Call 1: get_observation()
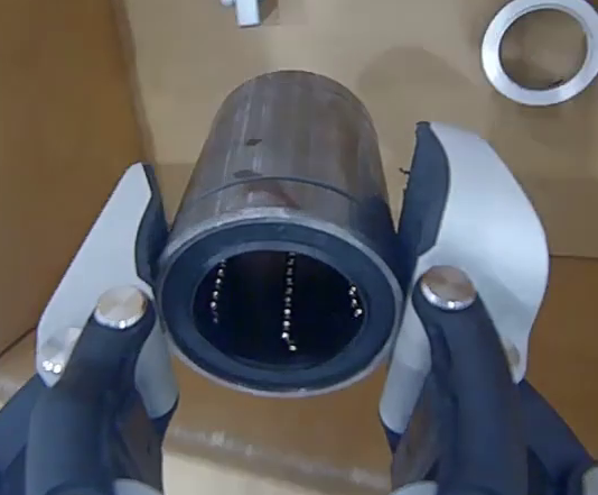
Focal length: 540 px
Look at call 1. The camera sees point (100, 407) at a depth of 3.0 inches.
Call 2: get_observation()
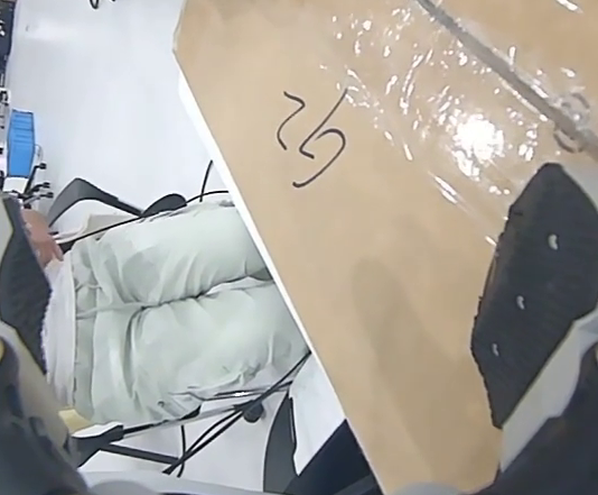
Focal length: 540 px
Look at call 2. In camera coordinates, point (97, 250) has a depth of 39.9 inches.
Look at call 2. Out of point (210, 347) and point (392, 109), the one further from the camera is point (210, 347).
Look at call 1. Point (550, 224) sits 10.6 inches from the camera.
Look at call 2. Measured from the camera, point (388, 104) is 6.5 inches away.
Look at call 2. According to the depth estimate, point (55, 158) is 152.1 inches from the camera.
